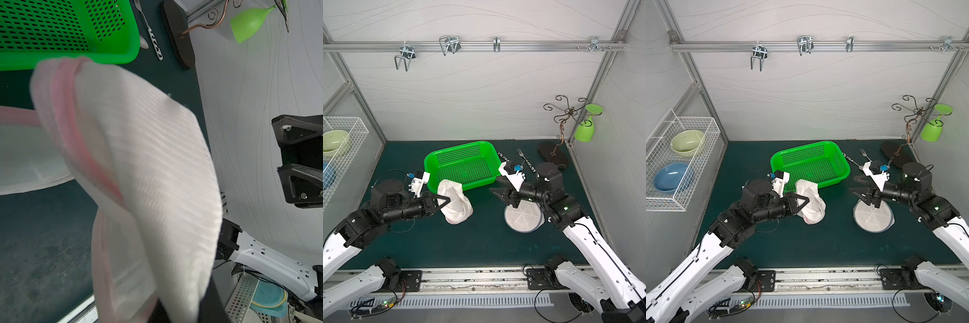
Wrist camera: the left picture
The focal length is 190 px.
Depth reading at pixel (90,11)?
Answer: About 38.0 centimetres
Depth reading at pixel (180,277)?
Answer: About 6.5 centimetres
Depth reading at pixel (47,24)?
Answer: About 33.6 centimetres
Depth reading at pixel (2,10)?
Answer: About 29.5 centimetres
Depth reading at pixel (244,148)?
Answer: About 71.3 centimetres
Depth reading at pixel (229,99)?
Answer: About 73.2 centimetres
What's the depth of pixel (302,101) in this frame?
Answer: About 56.7 centimetres
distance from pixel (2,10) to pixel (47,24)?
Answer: About 5.6 centimetres
